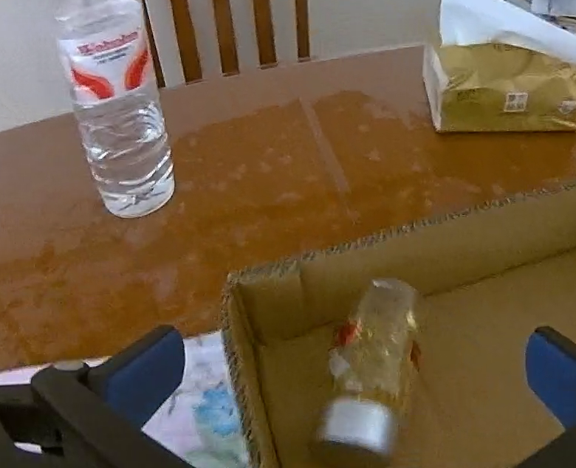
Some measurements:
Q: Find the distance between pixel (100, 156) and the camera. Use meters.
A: 0.365 m
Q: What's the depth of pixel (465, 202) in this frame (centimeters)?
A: 38.6 cm
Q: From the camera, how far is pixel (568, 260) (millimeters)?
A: 323 mm
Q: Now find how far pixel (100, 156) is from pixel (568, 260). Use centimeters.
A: 32.3 cm
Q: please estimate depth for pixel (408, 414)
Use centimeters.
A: 26.6 cm
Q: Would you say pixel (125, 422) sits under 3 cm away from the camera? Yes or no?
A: No
